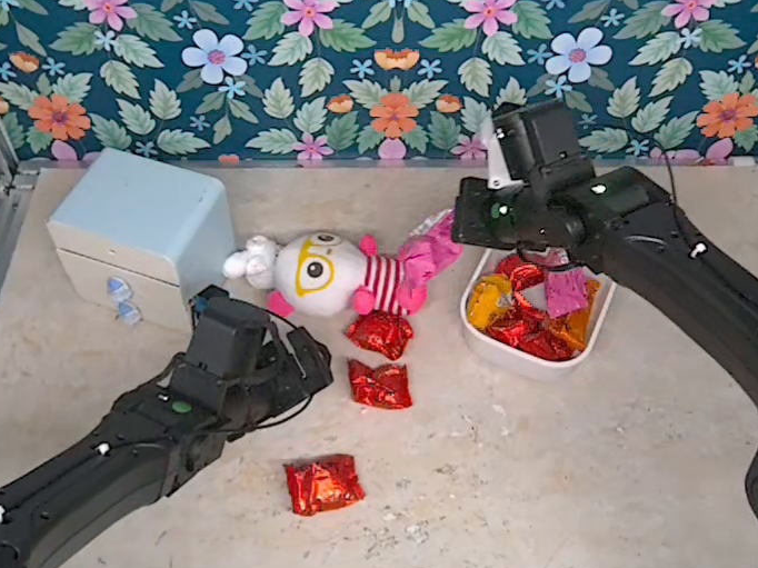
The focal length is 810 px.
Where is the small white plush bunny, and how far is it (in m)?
(253, 261), 1.056 m
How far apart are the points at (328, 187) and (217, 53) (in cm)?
24.8
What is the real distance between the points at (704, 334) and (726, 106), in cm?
73.2
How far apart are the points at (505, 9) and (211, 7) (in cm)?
38.4
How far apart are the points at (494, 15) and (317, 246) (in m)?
0.385
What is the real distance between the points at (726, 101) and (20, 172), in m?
1.064
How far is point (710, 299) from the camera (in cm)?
56.1
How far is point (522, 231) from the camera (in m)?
0.747
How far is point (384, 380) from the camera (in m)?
0.974
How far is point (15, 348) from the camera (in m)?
1.030
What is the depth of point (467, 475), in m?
0.924
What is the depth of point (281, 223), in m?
1.169
